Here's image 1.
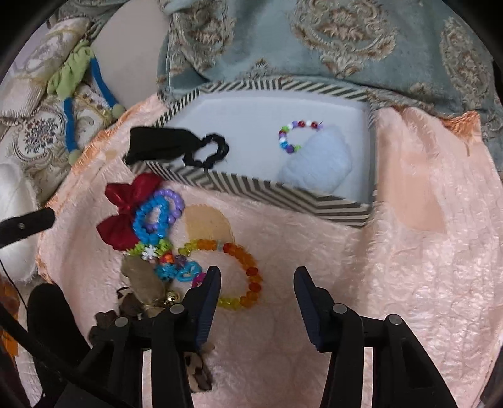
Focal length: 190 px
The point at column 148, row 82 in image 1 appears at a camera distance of 47 cm.
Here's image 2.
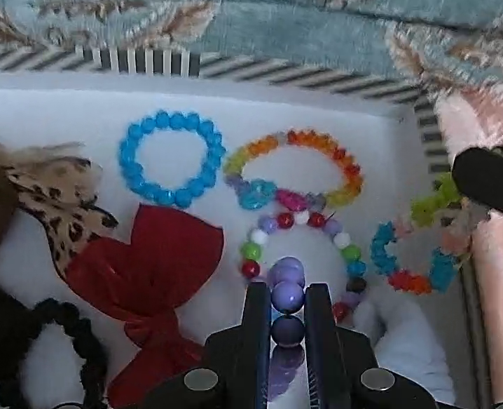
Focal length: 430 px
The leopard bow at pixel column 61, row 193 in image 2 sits 19 cm from the camera.
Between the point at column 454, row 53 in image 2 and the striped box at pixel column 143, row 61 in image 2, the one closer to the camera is the striped box at pixel column 143, row 61 in image 2.
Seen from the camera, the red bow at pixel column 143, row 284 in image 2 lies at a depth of 19 cm.
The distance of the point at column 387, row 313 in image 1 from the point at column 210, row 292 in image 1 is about 13 cm.
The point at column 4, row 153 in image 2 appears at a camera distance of 20 cm.
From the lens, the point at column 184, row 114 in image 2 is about 26 cm away.
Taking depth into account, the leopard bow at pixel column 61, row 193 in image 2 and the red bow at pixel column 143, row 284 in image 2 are 6 cm apart.
